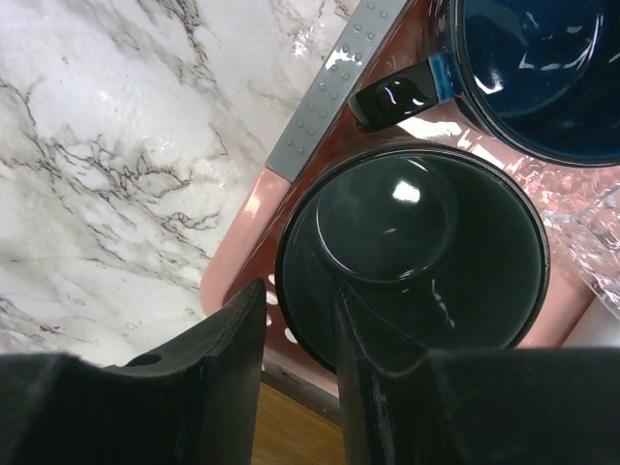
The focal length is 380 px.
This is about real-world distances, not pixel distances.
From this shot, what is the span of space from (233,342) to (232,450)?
0.082ft

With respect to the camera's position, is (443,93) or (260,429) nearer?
(443,93)

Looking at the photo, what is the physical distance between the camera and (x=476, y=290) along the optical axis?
155 mm

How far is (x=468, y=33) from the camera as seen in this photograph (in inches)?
6.66

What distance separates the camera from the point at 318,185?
0.12 meters

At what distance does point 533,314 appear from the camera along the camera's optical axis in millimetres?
127

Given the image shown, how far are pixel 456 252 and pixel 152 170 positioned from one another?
0.17 metres

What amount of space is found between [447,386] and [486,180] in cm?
10.8

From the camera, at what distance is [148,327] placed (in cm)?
25.0

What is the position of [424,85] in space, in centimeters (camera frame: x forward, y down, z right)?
(11.4, -4.5, 3.4)

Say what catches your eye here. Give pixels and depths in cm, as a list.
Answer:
- dark glossy cup (412,252): 19.0 cm

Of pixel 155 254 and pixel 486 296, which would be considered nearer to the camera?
pixel 486 296

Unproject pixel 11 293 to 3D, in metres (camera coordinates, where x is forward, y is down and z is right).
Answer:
(0.247, 0.038, -0.199)

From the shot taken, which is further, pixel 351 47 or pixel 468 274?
pixel 468 274

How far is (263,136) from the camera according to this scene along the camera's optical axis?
0.660 feet

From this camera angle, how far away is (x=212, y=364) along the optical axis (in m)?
0.07

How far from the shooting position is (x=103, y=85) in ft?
0.65

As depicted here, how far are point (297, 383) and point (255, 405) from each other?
0.13 metres
